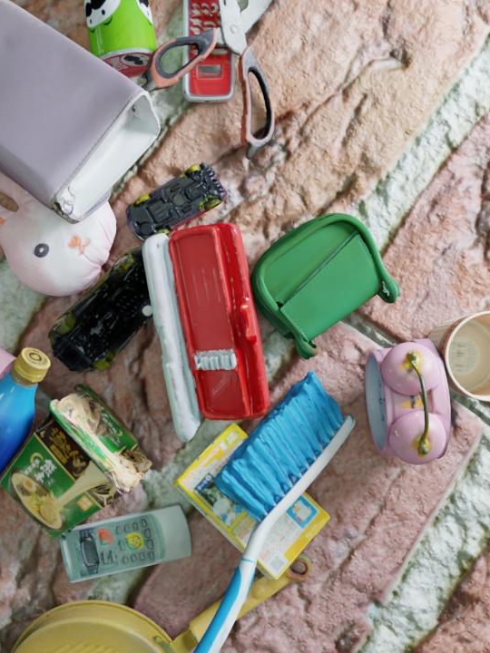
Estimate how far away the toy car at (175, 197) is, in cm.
86.5
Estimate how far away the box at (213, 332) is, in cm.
80.8
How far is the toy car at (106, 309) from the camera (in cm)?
85.6
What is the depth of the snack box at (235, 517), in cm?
84.3
